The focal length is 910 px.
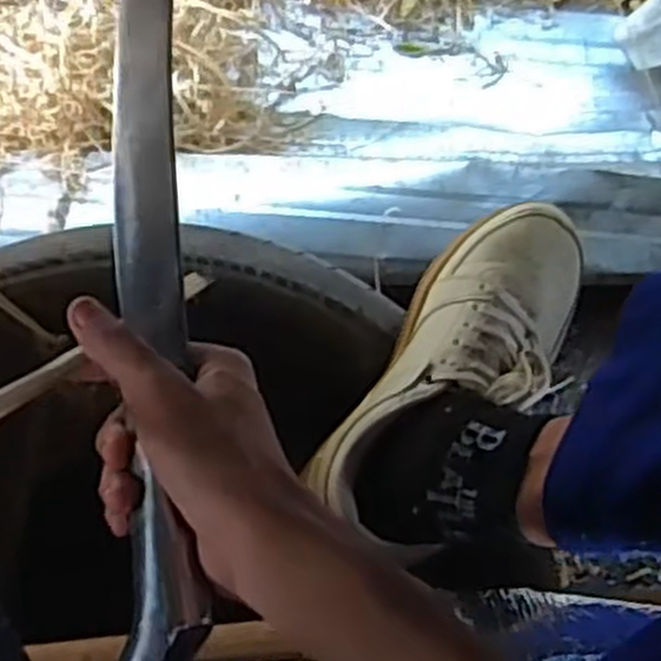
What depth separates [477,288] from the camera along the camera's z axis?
0.578 m

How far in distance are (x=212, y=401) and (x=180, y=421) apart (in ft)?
0.047

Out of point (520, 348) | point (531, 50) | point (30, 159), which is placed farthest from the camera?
point (531, 50)

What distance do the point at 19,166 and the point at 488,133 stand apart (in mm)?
490

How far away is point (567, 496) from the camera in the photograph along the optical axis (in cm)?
45.0

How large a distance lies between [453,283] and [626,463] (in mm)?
199

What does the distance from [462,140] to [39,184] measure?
0.442m

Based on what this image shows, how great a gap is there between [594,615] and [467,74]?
2.283ft

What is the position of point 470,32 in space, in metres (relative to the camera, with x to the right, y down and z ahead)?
(0.160, -0.341, 1.033)

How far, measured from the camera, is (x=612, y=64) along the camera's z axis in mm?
1032

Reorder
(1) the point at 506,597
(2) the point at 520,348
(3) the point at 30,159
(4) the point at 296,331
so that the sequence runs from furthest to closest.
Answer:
(3) the point at 30,159, (4) the point at 296,331, (2) the point at 520,348, (1) the point at 506,597

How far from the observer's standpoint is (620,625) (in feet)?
1.565

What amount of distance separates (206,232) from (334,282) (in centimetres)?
9.8

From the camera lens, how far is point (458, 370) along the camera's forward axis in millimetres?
531

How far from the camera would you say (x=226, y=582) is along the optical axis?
0.348m

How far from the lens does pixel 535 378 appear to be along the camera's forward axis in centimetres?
54.4

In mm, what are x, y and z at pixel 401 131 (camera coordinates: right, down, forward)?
(76, -215, 980)

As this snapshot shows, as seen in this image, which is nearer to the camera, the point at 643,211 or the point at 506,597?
the point at 506,597

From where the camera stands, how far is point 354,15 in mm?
1008

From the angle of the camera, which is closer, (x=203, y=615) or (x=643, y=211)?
(x=203, y=615)

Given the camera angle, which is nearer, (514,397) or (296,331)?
(514,397)

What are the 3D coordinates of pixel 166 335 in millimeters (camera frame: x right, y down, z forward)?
(-72, 2, 401)

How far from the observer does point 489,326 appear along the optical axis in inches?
22.26
